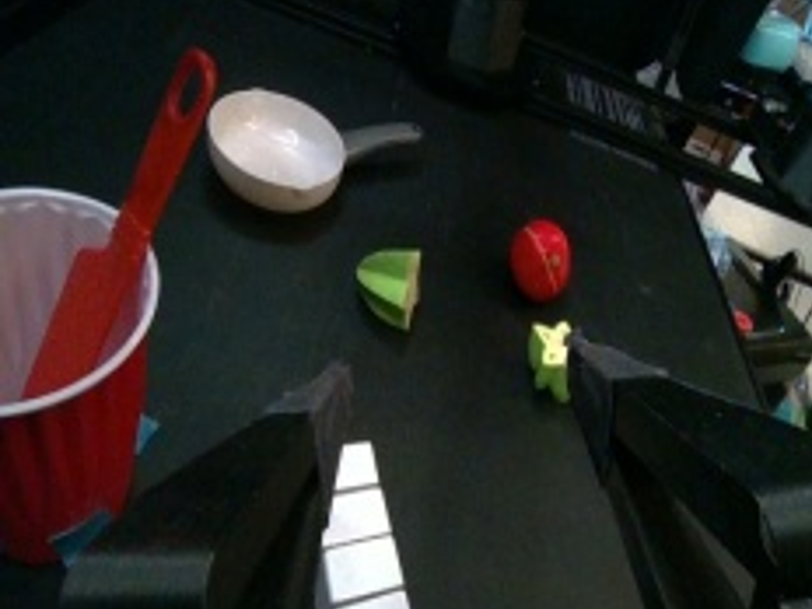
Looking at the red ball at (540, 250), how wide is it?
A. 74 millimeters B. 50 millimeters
B
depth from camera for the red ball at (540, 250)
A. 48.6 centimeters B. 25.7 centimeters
A
